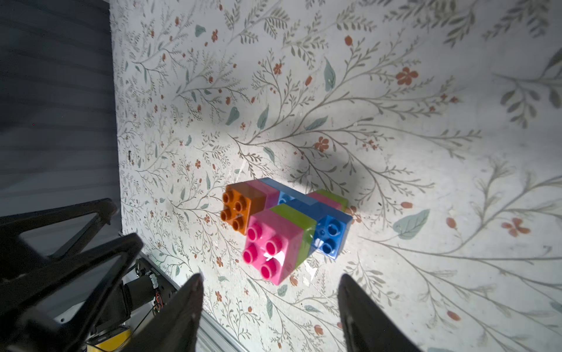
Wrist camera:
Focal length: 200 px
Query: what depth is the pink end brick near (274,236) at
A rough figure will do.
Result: 12 cm
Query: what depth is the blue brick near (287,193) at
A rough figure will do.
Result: 18 cm
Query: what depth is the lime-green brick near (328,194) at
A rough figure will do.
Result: 20 cm
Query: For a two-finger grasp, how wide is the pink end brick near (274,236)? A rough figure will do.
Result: 3 cm
